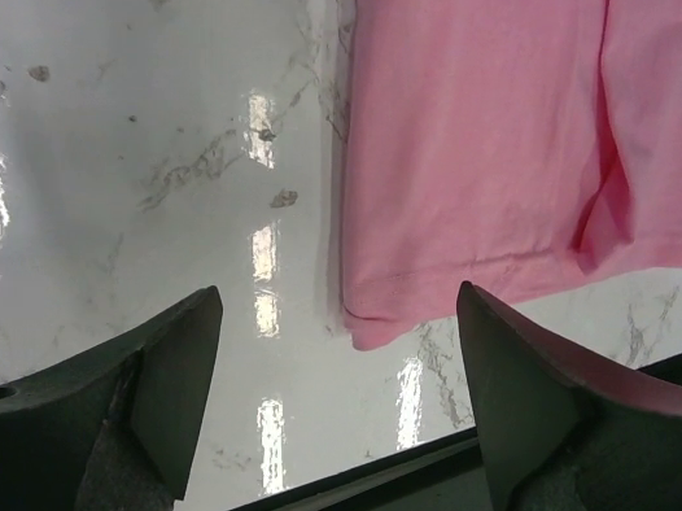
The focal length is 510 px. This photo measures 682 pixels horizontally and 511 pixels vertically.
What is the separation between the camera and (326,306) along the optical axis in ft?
0.702

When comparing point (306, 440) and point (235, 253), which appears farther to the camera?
point (306, 440)

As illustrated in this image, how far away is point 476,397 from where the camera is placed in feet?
0.429

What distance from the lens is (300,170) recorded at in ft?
0.619

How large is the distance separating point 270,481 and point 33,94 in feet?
0.596

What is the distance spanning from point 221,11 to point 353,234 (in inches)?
3.60

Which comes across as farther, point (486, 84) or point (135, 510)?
point (486, 84)

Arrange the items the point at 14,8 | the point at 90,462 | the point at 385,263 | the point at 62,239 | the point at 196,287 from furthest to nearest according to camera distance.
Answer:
the point at 385,263 > the point at 196,287 > the point at 62,239 > the point at 14,8 > the point at 90,462

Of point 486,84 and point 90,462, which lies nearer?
point 90,462

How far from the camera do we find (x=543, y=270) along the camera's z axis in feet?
0.823

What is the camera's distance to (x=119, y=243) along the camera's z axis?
169 mm

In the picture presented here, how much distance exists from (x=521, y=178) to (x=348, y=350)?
114mm

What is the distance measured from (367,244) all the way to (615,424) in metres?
0.143

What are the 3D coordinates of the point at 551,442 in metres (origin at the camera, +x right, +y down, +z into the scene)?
(0.035, 0.031, 0.084)

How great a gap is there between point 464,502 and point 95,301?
0.778ft

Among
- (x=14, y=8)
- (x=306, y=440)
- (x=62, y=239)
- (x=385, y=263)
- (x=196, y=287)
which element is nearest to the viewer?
(x=14, y=8)

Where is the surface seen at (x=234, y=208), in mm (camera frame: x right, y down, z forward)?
(-38, -17, 182)

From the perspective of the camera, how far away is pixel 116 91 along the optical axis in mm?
153

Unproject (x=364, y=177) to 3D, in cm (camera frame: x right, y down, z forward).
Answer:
(0.9, -3.0, 19.6)

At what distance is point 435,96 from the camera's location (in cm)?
20.2

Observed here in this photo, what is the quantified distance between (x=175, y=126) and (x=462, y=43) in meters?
0.117

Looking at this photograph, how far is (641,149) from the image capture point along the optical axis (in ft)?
0.823

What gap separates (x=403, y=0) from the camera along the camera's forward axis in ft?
0.597
